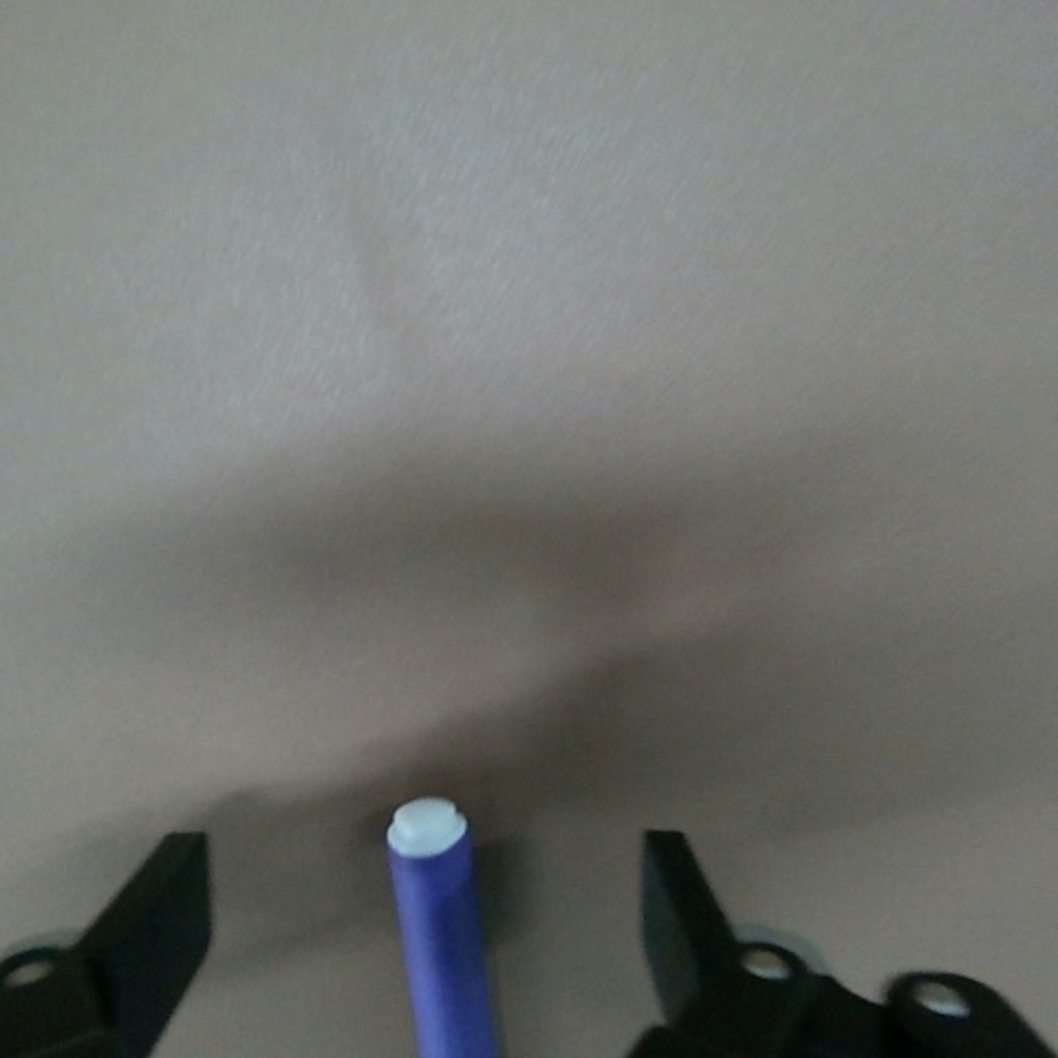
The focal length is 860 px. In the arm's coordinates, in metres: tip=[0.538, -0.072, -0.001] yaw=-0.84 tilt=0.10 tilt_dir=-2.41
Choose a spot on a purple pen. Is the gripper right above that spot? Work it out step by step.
Purple pen: pixel (439, 924)
Going straight down, the gripper lands at: (424, 861)
Error right in the image ≈ 0.004 m
Error up in the image ≈ -0.003 m
Image right, in the arm's axes = (cos(yaw), sin(yaw)) = (cos(-0.84), sin(-0.84)) = (0.667, -0.745)
Image up, in the arm's axes = (-sin(yaw), cos(yaw)) = (0.745, 0.667)
Move = error right × image right + error up × image up = 0.004 × (0.667, -0.745) + (-0.003) × (0.745, 0.667) = (0.000, -0.005) m
New position = tip + move = (0.538, -0.072) + (0.000, -0.005) = (0.538, -0.077) m
Length of the move = √(0.000² + (-0.005)²) = 0.005 m
Lined up (within 0.02 m)? 0.005 < 0.02, so yes
